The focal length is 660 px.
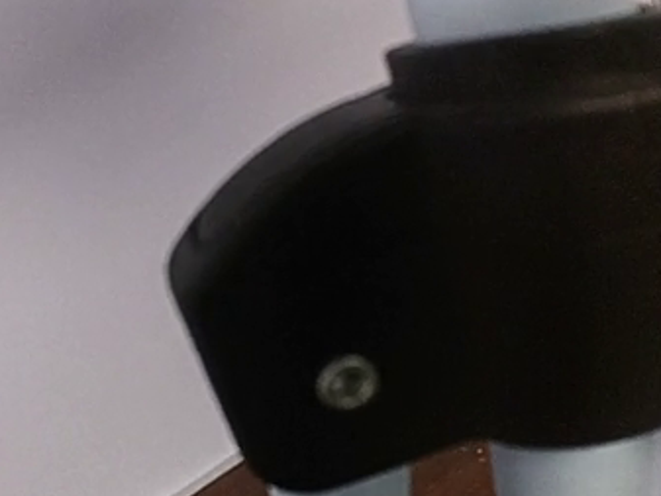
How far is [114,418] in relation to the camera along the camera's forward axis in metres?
0.492

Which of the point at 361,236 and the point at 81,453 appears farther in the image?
the point at 81,453

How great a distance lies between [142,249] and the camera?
0.474 metres

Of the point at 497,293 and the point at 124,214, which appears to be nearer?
the point at 497,293

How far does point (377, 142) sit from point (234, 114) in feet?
1.485

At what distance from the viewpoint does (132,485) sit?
0.511 m

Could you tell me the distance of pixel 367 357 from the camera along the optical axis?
5.1 centimetres

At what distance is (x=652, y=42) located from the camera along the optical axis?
42mm

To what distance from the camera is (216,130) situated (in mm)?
479

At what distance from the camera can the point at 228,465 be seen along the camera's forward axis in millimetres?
527

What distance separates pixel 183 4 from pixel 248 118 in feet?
0.323

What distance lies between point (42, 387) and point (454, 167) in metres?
0.486

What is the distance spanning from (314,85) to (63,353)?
11.03 inches

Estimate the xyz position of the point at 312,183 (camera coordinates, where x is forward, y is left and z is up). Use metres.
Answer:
(0.047, 0.001, 0.005)

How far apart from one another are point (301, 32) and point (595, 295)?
478mm

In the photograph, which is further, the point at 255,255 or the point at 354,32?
the point at 354,32

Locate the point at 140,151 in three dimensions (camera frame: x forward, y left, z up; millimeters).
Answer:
(458, 136, 69)

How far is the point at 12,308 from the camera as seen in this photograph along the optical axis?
0.439 m

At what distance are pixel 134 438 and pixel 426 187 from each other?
0.512 meters

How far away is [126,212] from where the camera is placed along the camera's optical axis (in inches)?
18.23

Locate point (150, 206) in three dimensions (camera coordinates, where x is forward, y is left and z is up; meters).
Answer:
(0.469, 0.131, 0.030)
